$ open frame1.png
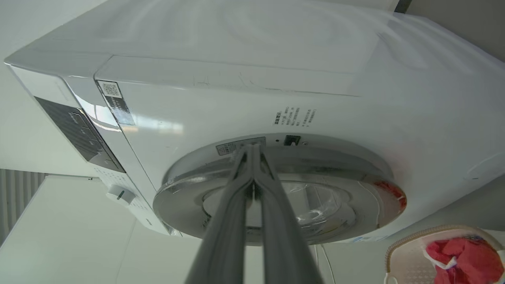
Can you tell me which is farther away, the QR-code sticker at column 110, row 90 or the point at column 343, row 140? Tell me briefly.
That's the point at column 343, row 140.
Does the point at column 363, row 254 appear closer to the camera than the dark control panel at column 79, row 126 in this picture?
no
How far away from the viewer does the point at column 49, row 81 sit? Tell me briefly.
Around 212 millimetres.
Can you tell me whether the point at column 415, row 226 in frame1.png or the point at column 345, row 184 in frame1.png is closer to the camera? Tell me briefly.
The point at column 345, row 184 in frame1.png, I think.
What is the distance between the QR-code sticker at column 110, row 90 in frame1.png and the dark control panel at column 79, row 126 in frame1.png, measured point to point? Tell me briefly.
roughly 103 millimetres
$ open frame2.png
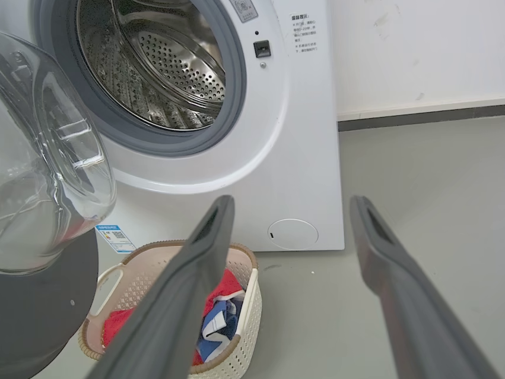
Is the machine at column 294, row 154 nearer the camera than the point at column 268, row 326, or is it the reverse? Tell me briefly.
The machine at column 294, row 154, it seems.
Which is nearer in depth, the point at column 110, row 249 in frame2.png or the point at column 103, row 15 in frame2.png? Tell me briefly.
It looks like the point at column 103, row 15 in frame2.png is nearer.
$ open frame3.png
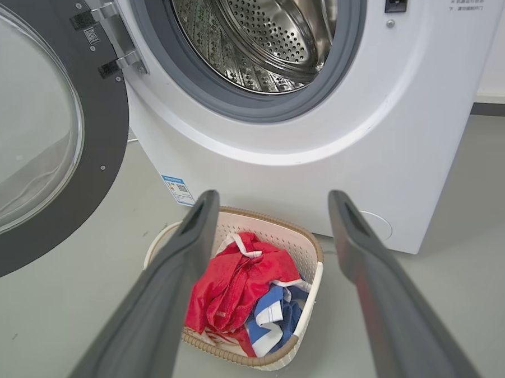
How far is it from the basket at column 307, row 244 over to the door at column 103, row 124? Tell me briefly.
Just about 407 millimetres.
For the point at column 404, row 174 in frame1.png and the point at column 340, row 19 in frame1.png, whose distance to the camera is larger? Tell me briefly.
It would be the point at column 340, row 19 in frame1.png.
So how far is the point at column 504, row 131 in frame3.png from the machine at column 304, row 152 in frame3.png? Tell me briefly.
They're about 721 millimetres apart.
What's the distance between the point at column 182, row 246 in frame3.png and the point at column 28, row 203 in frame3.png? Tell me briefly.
477 millimetres or so.
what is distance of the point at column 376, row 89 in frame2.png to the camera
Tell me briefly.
Its depth is about 960 millimetres.
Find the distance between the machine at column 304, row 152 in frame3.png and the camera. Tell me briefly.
Maybe 476 millimetres.
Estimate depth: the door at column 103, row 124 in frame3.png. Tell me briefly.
Approximately 474 millimetres.
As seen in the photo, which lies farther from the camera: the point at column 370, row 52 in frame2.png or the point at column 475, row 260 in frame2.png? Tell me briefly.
Probably the point at column 370, row 52 in frame2.png.
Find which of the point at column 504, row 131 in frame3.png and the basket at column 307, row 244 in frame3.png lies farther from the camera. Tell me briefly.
Looks like the point at column 504, row 131 in frame3.png.
